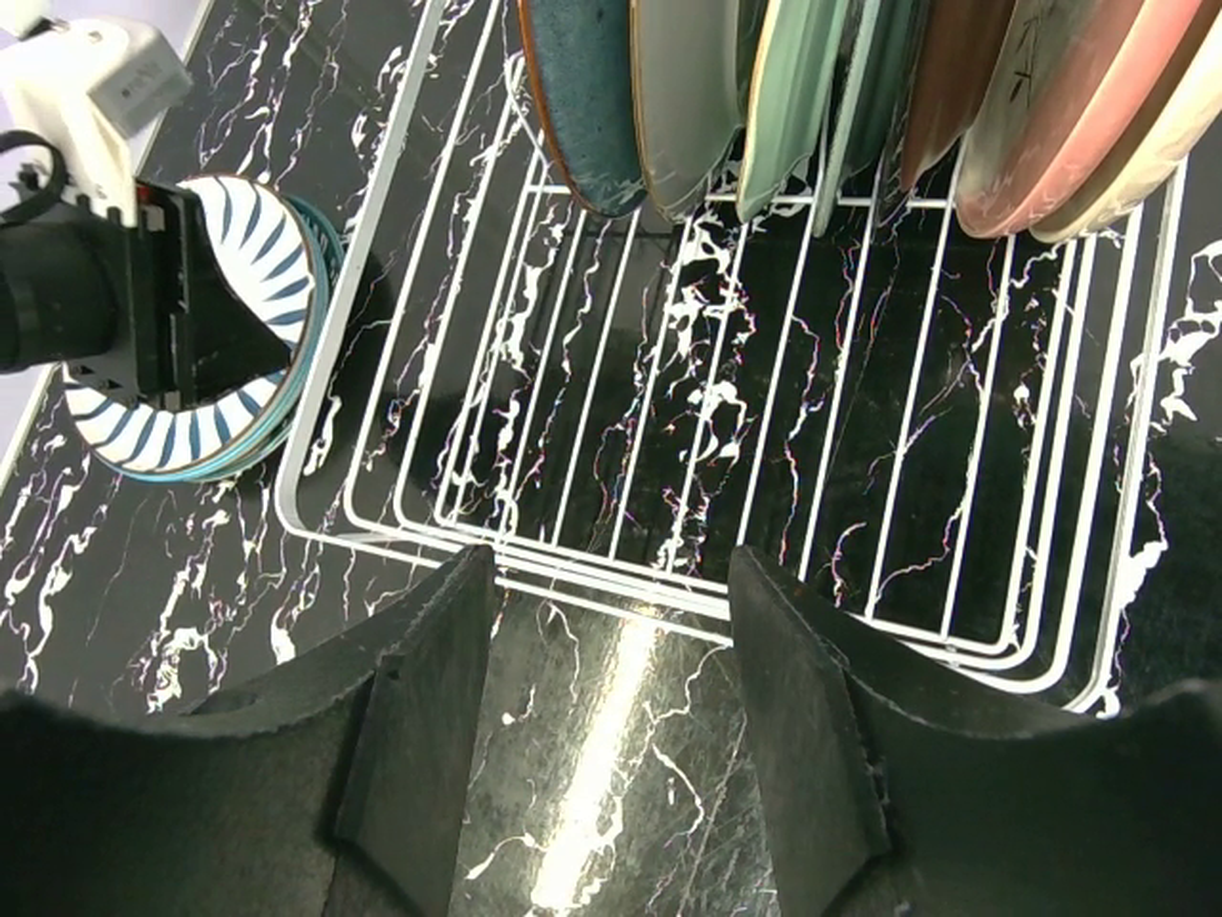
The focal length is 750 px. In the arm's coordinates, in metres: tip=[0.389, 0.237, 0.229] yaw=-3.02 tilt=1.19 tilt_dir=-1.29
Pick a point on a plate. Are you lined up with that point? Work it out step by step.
Plate: at (575, 42)
Where the gripper would land, going straight down: (789, 633)
Gap right in the image ≈ -0.029 m
Gap up in the image ≈ 0.182 m
Image right, in the arm's axes = (cos(yaw), sin(yaw)) = (cos(-3.02), sin(-3.02)) = (-0.993, -0.121)
Image up, in the arm's axes = (-sin(yaw), cos(yaw)) = (0.121, -0.993)
Move = gap right × image right + gap up × image up = -0.029 × (-0.993, -0.121) + 0.182 × (0.121, -0.993) = (0.051, -0.177) m
Goal = tip + move = (0.389, 0.237) + (0.051, -0.177) = (0.440, 0.060) m
Distance to move = √(0.051² + (-0.177)²) = 0.184 m
Lined up (within 0.02 m)? 0.184 ≥ 0.02, so no
